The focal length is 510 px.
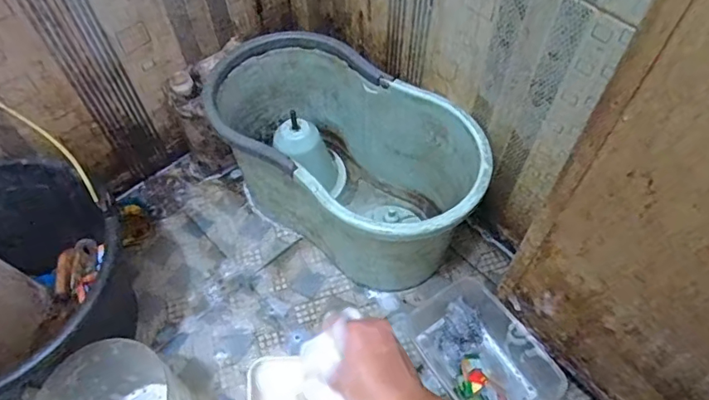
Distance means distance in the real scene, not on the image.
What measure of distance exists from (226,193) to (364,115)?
0.250m

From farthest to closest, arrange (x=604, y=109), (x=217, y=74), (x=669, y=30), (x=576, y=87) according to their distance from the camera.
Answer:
(x=217, y=74) → (x=576, y=87) → (x=604, y=109) → (x=669, y=30)

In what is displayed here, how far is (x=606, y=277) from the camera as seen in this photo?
453 millimetres

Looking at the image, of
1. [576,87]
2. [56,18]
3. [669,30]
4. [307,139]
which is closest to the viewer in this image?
[669,30]

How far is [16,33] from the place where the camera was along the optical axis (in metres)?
0.540

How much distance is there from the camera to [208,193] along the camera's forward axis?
2.614 feet

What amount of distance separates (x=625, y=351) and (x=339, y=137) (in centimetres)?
49.3

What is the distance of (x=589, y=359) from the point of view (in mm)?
555

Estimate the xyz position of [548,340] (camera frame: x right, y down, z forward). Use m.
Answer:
(0.224, 0.163, 0.594)

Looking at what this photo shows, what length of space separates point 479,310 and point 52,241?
1.837 ft

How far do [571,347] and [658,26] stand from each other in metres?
0.388

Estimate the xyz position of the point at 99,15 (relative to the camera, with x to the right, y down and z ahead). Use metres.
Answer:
(-0.298, -0.215, 0.592)

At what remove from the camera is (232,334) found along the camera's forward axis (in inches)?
26.39

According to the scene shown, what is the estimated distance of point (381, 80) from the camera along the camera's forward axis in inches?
25.92

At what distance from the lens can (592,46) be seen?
1.453ft

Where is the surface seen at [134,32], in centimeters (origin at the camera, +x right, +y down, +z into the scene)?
(-27.6, -21.0, 63.8)

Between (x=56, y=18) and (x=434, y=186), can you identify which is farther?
(x=434, y=186)

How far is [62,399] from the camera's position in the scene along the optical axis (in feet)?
1.719

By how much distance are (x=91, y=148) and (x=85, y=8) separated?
20.3 cm

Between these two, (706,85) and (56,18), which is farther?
(56,18)

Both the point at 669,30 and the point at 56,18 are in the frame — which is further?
the point at 56,18

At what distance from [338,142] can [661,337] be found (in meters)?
0.527

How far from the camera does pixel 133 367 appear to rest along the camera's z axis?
59.8 centimetres
